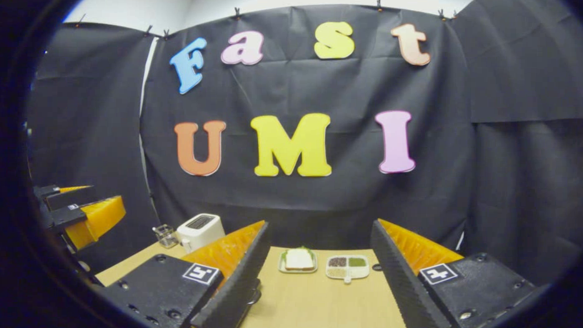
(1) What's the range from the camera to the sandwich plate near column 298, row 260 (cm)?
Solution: 67.6
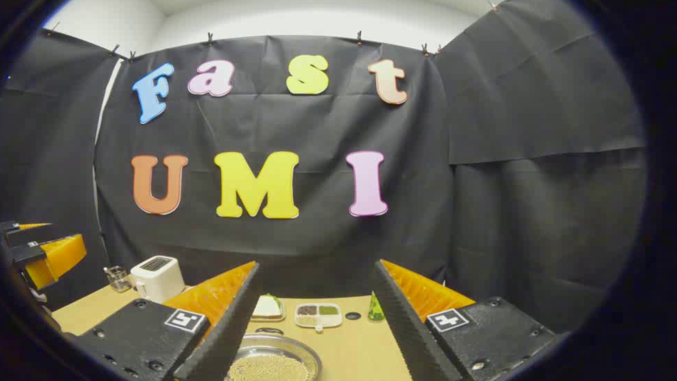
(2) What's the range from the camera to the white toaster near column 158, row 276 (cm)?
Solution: 50.9
